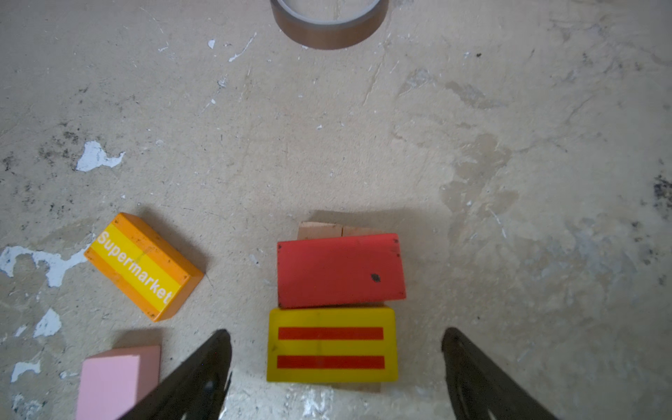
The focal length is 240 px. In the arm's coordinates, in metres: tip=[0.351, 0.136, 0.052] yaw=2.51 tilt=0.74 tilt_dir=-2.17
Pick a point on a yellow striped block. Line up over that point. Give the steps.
Yellow striped block: at (331, 345)
Going straight down, the gripper lands at: (333, 336)
Offset right in the picture ≈ -0.002 m
Offset up in the picture ≈ -0.004 m
Picture right, in the arm's axes = (cos(yaw), sin(yaw)) = (cos(2.51), sin(2.51)) = (-0.807, 0.590)
Picture up, in the arm's axes = (-sin(yaw), cos(yaw)) = (-0.590, -0.807)
Move = offset right * picture right + offset up * picture up = -0.002 * (-0.807, 0.590) + (-0.004) * (-0.590, -0.807) = (0.004, 0.002) m
Target = tip + move = (0.351, 0.136) + (0.004, 0.002) = (0.355, 0.138) m
Distance to move = sqrt(0.004^2 + 0.002^2) = 0.004 m
Lined up before the move (within 0.02 m)? 0.004 < 0.02, so yes
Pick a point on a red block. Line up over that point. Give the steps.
Red block: at (340, 270)
Going straight down, the gripper lands at: (333, 336)
Offset right in the picture ≈ 0.003 m
Offset up in the picture ≈ 0.027 m
Picture right, in the arm's axes = (cos(yaw), sin(yaw)) = (cos(2.51), sin(2.51)) = (-0.807, 0.590)
Picture up, in the arm's axes = (-sin(yaw), cos(yaw)) = (-0.590, -0.807)
Move = offset right * picture right + offset up * picture up = 0.003 * (-0.807, 0.590) + 0.027 * (-0.590, -0.807) = (-0.018, -0.020) m
Target = tip + move = (0.351, 0.136) + (-0.018, -0.020) = (0.333, 0.116) m
Distance to move = sqrt((-0.018)^2 + (-0.020)^2) = 0.027 m
Lined up before the move (within 0.02 m)? 0.027 >= 0.02, so no
